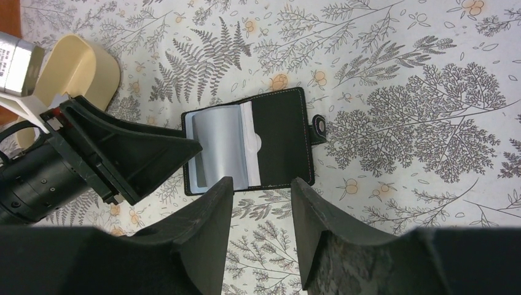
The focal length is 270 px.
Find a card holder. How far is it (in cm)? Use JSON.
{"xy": [284, 132], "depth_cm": 28.1}
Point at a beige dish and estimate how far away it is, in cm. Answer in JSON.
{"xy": [80, 73], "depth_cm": 40.4}
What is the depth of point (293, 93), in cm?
28.0
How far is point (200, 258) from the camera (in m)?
0.07
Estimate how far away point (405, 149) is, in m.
0.24
